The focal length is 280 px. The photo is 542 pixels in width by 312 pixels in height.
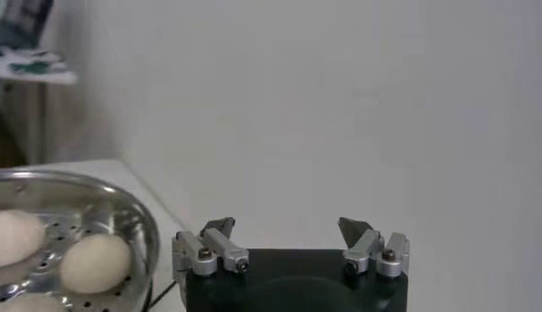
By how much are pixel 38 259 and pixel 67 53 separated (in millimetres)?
1105

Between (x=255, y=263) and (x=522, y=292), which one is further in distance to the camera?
(x=522, y=292)

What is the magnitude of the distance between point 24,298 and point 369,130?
427 millimetres

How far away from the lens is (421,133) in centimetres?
34.0

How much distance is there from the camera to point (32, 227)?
0.344 m

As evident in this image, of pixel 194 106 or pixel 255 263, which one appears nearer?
pixel 255 263

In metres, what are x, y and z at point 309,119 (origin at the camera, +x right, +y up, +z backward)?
(0.056, 0.059, -0.439)

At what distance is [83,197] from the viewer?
405mm

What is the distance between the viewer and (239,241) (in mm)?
572

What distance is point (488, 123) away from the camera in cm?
29.8

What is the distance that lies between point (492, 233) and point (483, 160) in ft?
0.271

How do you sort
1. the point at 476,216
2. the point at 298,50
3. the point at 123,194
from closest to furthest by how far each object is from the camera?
the point at 476,216 < the point at 123,194 < the point at 298,50

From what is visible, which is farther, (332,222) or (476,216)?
(332,222)

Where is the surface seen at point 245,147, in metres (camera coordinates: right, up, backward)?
(-0.056, 0.018, -0.541)

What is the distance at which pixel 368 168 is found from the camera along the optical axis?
387 millimetres

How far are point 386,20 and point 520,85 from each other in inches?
6.43

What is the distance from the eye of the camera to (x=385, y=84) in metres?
0.360

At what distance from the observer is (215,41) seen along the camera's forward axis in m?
0.567

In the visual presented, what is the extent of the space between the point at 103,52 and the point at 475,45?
3.396 feet

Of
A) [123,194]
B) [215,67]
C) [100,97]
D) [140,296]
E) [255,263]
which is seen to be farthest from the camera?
[100,97]

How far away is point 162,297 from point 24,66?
70.5 centimetres

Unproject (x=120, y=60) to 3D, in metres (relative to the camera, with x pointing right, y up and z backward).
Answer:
(-0.477, 0.300, -0.856)

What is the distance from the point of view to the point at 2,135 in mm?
1315
